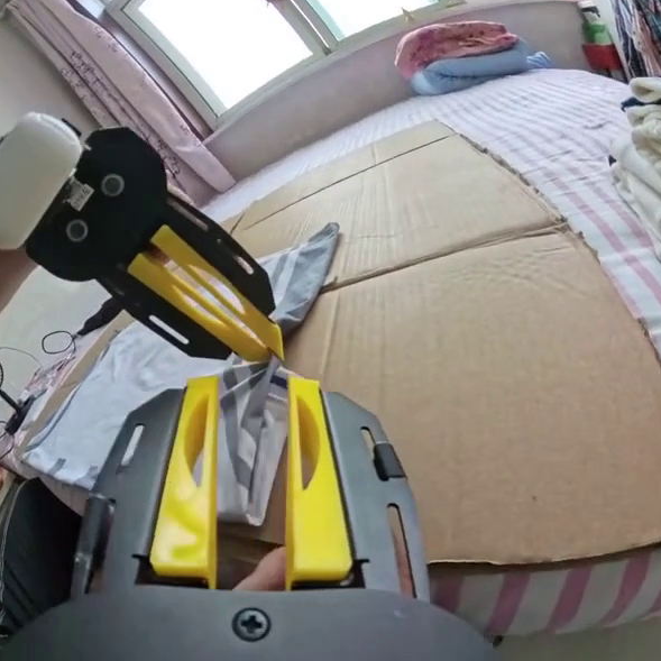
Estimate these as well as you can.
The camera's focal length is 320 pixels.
**Question:** Tell me the distance from the viewpoint to point (373, 308).
**Answer:** 0.46 m.

**Question:** What's the length of the vector from point (376, 346) to point (287, 139)?
**Answer:** 3.29 m.

**Question:** distance camera point (64, 301)
**Answer:** 2.00 m.

